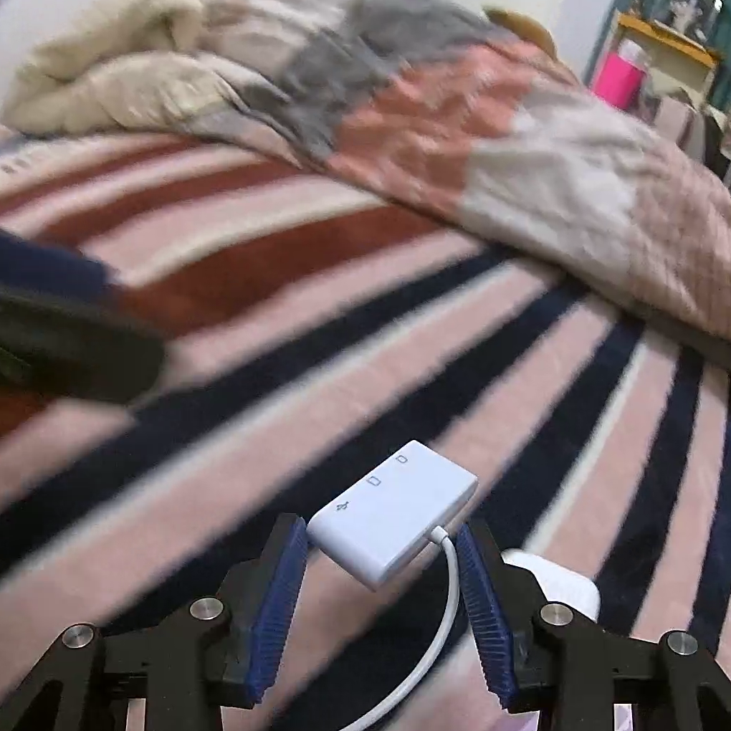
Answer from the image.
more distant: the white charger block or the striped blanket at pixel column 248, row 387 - The striped blanket
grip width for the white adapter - 2.7 cm
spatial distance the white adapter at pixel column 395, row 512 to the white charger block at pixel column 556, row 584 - 8.9 cm
